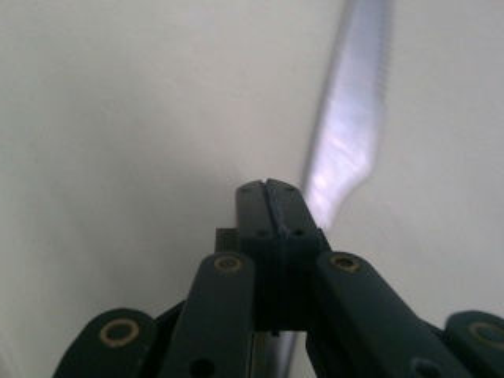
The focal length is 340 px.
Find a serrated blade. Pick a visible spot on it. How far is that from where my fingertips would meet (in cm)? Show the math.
Where the fingertips would meet: at (259, 208), depth ≈ 11.2 cm
Serrated blade: at (348, 134), depth ≈ 13.0 cm
Ahead = object depth − fingertip depth = 13.0 − 11.2 = 1.8 cm
Right of the fingertips ≈ 3.5 cm
Down from the fingertips ≈ -2.7 cm
Total distance = √(ahead² + right² + down²) = √(1.8² + 3.5² + (-2.7)²) = 4.8 cm
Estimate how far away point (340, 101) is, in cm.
13.1
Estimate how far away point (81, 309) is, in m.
0.136
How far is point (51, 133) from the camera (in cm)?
14.2
